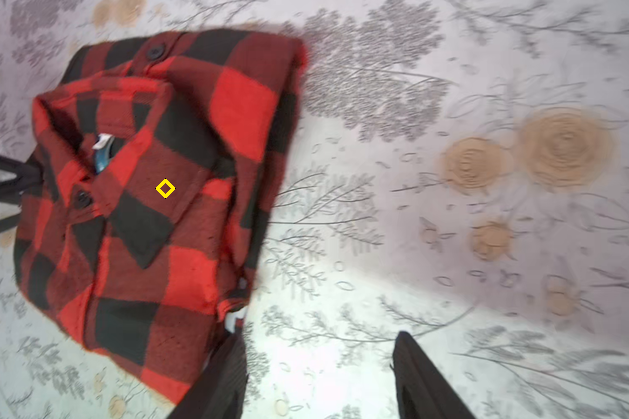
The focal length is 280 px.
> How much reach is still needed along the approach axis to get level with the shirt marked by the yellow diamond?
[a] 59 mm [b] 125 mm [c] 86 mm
c
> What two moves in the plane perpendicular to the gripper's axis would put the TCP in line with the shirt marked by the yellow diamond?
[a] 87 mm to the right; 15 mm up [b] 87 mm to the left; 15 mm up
b
